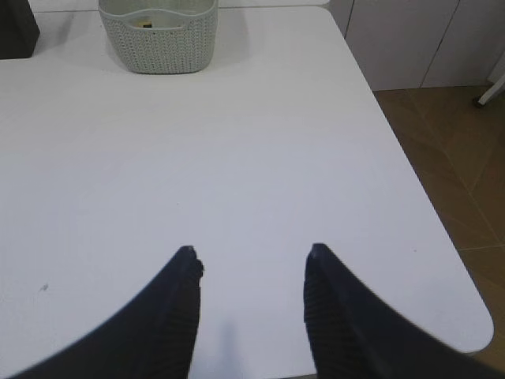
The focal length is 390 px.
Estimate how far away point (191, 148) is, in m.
0.46
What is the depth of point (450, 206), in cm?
137.4
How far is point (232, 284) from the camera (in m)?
0.35
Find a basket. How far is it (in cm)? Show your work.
Pixel: (160, 39)
Endpoints: (107, 37), (215, 37)
Span in the image = 215 - 107 = 108 px
True span ≈ 14.0 cm
Distance = focal length · true span / span in the image = 390 · 14.0 / 108 = 50.6 cm
